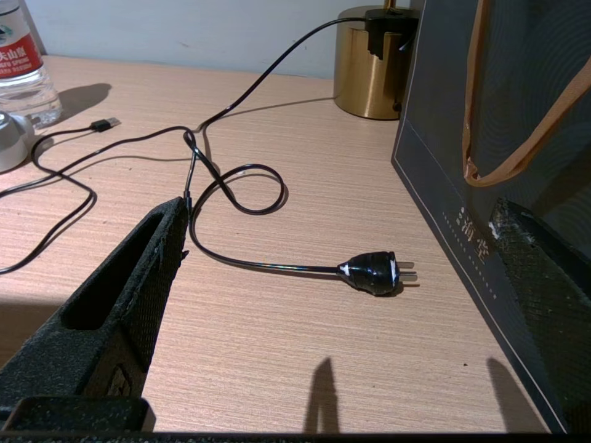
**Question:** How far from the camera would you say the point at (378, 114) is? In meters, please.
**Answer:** 0.51

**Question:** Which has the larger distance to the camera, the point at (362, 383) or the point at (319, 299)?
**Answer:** point at (319, 299)

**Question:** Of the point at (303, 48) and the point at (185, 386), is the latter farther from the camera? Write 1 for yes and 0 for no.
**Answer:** 0

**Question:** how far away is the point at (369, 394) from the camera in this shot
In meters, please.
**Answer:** 0.25

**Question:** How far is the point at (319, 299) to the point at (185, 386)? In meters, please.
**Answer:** 0.11

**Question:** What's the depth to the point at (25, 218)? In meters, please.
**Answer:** 0.36

